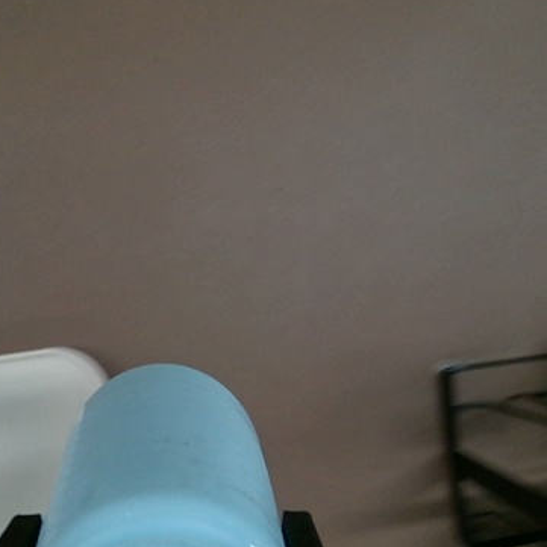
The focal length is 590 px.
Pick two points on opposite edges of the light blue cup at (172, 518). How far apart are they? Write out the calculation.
Real span: about 5.1 cm
Endpoints: (46, 518), (278, 518)
Span in the image = 278 - 46 = 232 px
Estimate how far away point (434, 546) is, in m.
0.411
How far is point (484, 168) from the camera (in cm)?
39.9
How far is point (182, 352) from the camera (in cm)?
38.8
